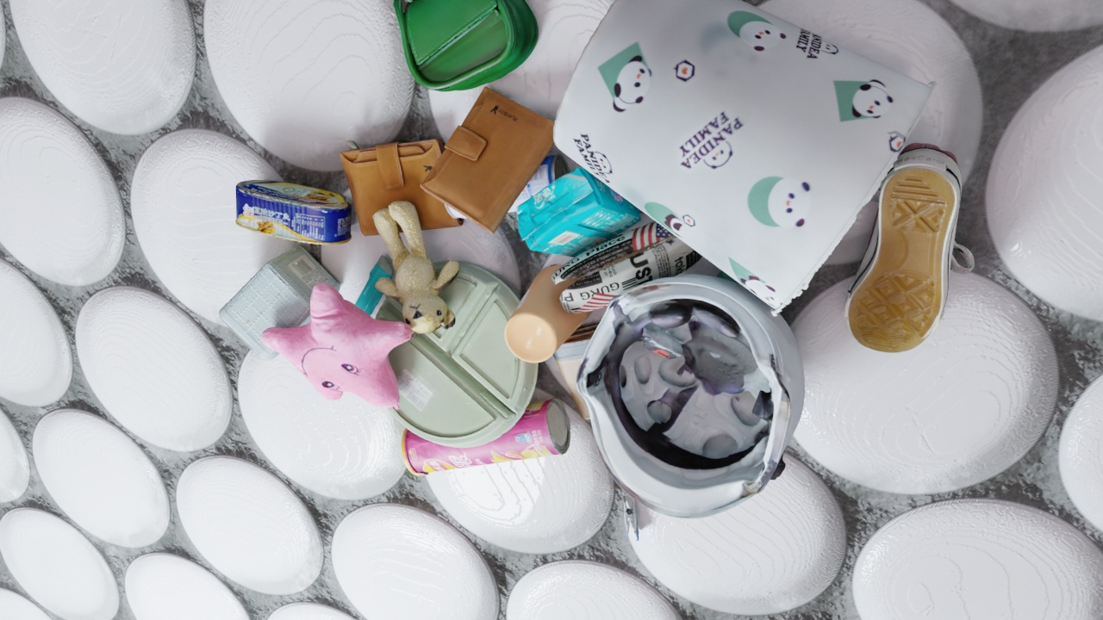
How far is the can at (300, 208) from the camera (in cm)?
95.0
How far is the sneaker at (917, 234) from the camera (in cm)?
75.0
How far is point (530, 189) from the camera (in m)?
0.84
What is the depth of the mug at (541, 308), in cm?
87.3
